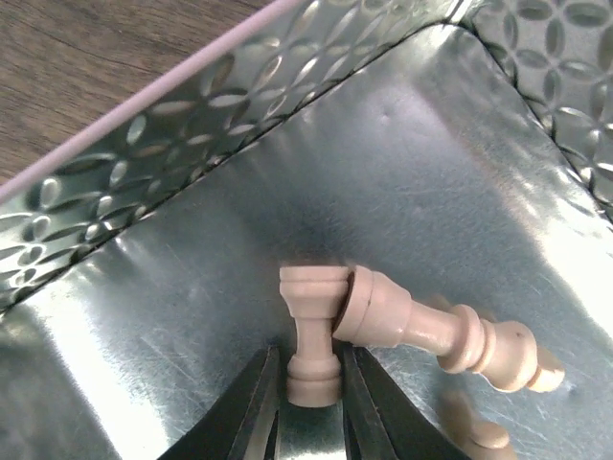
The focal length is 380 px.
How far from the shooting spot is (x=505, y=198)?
0.338 feet

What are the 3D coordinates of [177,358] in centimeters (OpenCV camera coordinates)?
(-3.5, 3.3, 9.9)

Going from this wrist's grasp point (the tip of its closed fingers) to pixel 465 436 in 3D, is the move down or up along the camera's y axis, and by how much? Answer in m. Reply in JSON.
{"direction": "down", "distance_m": 0.017}

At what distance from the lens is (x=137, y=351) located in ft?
0.324

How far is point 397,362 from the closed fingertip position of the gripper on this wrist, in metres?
0.023

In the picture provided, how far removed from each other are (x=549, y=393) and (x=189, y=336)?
0.322 ft

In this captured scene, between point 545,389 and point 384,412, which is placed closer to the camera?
point 384,412

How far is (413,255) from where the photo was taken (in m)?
0.102

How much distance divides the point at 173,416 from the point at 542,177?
119mm

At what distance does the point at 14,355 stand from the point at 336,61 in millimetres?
110

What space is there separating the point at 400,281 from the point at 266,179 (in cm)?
4.5

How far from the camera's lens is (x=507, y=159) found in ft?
0.339

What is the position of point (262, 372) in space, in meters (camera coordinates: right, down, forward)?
(-0.010, 0.028, 0.076)

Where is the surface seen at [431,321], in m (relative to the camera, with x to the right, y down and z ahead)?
(0.028, 0.020, 0.085)

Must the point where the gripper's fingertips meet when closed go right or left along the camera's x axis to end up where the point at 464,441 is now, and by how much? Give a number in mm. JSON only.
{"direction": "right", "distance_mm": 38}

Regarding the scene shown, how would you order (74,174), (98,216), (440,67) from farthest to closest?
(440,67), (98,216), (74,174)

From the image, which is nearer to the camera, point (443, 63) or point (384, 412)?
point (384, 412)

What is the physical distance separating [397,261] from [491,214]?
0.029 metres

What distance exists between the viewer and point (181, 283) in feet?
0.327

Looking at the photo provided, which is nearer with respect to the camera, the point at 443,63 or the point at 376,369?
the point at 376,369

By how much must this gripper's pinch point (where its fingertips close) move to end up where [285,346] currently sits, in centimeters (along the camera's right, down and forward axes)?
(-0.7, -0.5, 0.5)

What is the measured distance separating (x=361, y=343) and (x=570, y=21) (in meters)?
0.081

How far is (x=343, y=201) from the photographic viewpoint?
102 millimetres

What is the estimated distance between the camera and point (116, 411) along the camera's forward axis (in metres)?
0.098

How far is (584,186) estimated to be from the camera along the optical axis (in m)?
0.102

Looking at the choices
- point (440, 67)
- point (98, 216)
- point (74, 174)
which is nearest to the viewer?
point (74, 174)

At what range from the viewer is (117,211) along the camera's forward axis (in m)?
0.085
